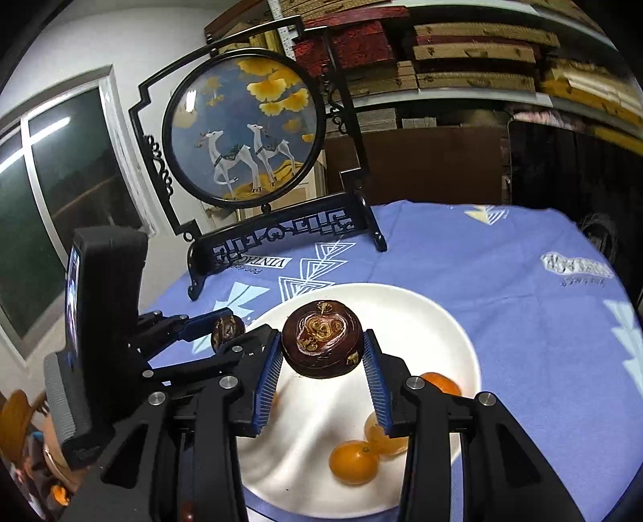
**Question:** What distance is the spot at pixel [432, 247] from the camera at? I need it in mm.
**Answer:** 387 millimetres.

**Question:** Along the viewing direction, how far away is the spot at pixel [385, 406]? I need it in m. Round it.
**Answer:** 0.07 metres.

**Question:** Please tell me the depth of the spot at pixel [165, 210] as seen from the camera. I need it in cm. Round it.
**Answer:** 42 centimetres.

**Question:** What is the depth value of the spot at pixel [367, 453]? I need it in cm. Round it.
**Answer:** 14 centimetres.

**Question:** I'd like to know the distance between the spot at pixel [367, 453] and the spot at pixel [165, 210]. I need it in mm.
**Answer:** 518 millimetres.

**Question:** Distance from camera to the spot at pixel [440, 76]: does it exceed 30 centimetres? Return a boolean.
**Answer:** True

